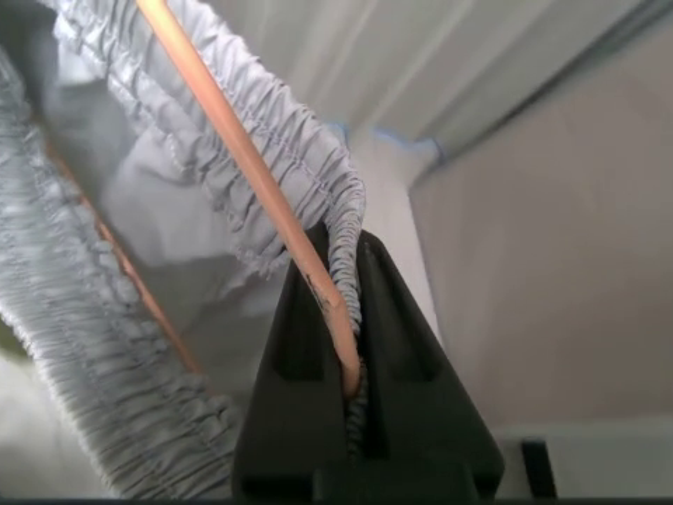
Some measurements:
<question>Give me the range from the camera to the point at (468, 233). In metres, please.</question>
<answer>1.44</answer>
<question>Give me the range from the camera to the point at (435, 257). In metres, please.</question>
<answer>1.55</answer>
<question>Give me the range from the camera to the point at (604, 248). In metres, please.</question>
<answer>1.09</answer>
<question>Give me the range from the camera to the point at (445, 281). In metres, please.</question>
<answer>1.51</answer>
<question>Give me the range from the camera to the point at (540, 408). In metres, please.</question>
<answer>1.21</answer>
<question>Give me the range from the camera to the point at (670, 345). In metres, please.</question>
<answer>0.97</answer>
